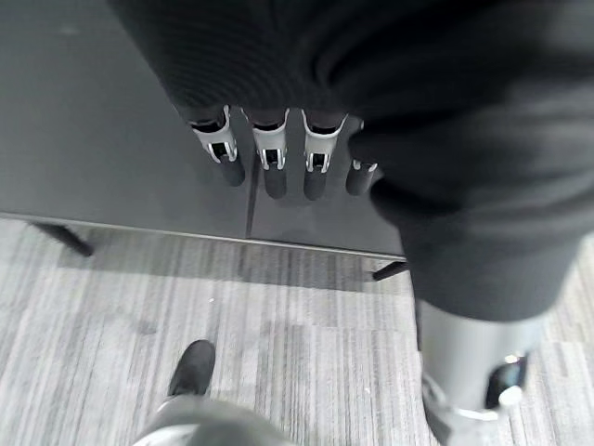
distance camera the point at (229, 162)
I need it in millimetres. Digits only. 143
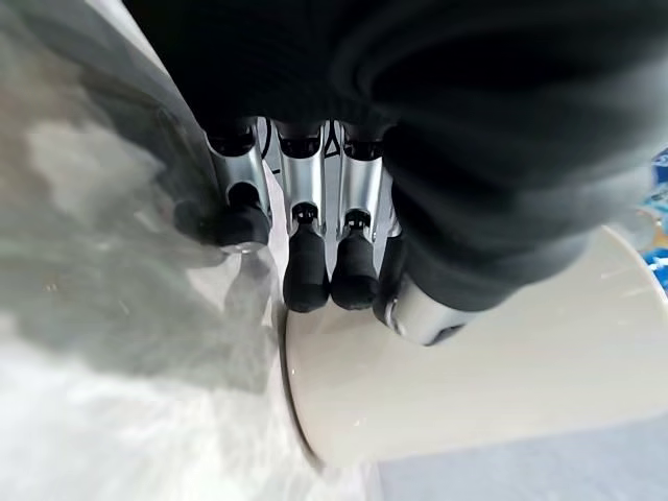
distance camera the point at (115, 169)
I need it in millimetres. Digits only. 78
